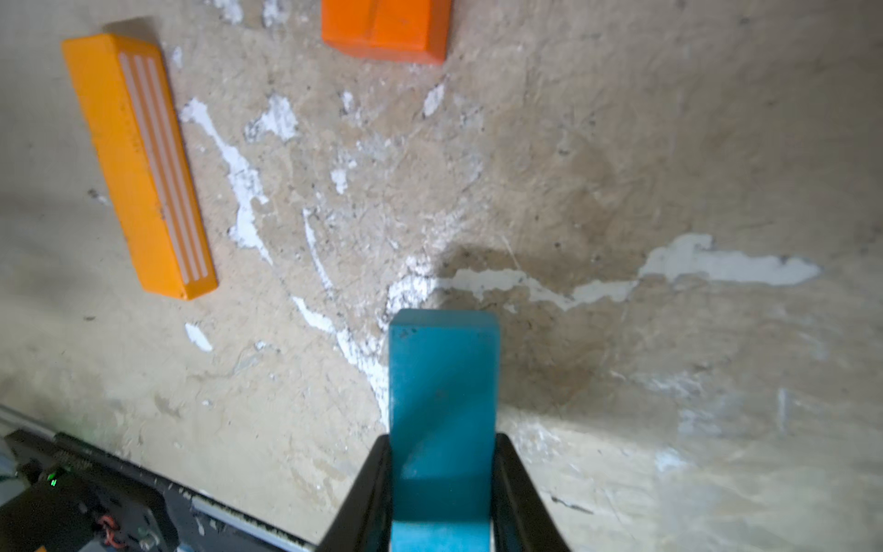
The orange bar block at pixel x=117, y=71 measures 31 millimetres across.
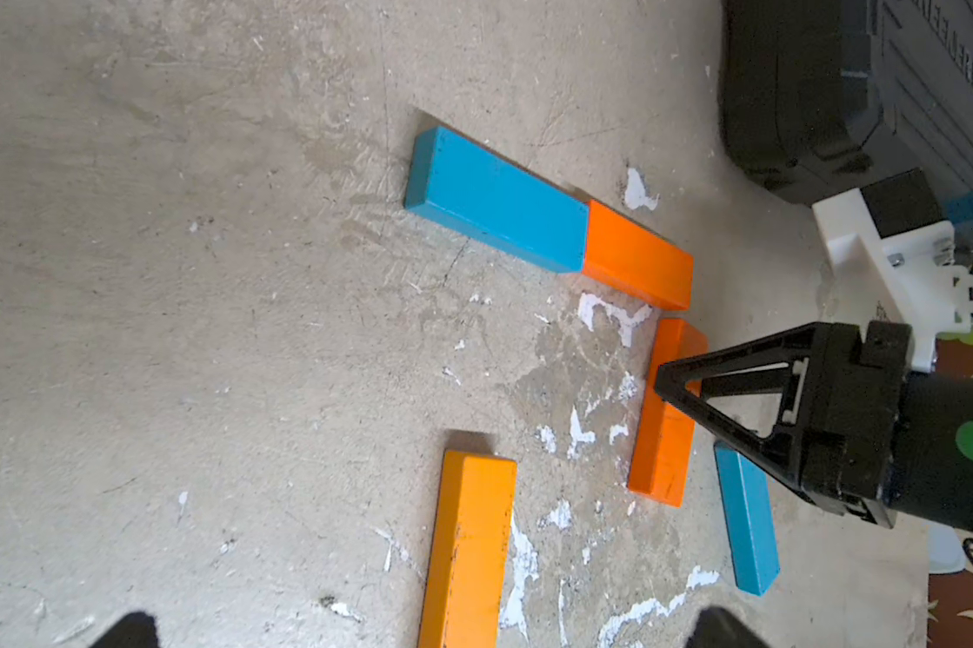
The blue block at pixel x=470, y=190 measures 33 millimetres across.
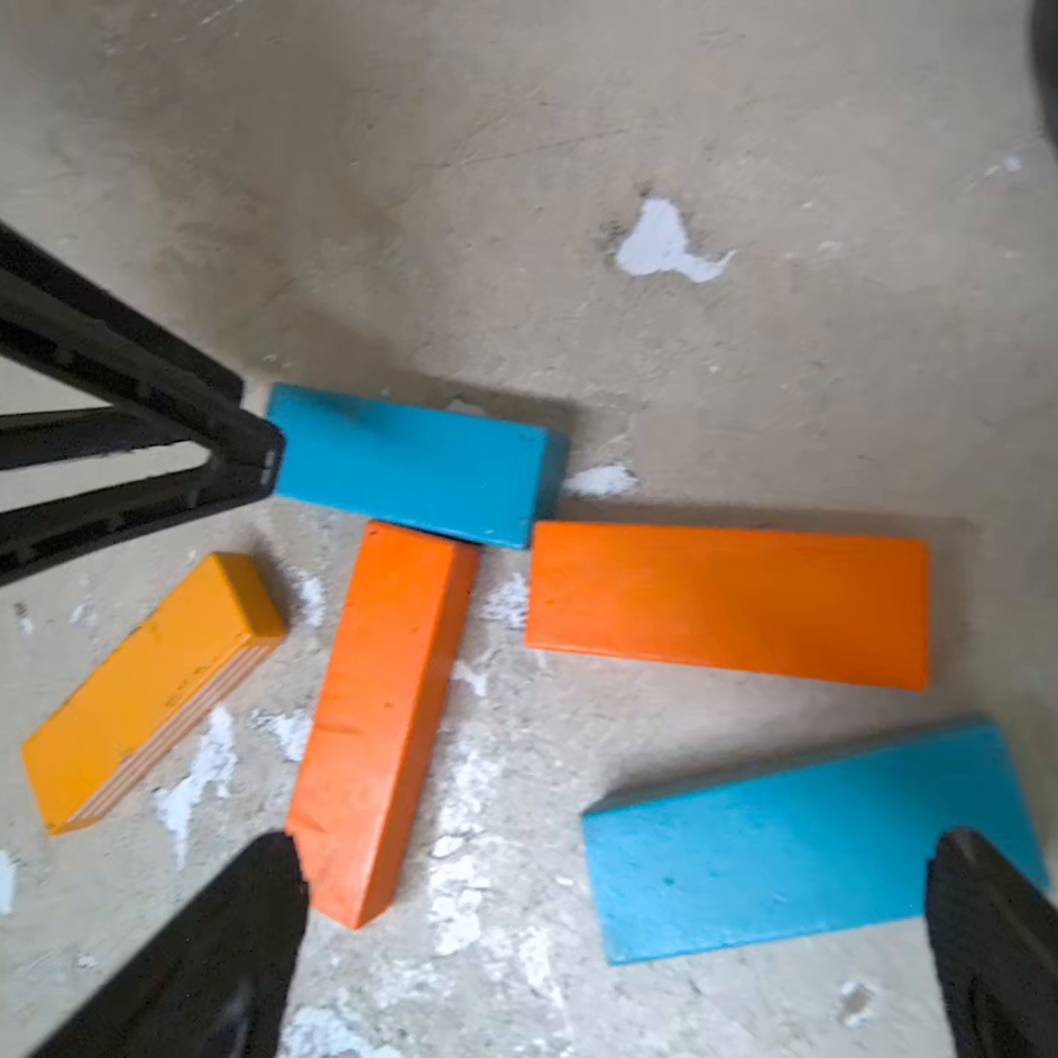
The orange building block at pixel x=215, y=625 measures 31 millimetres across.
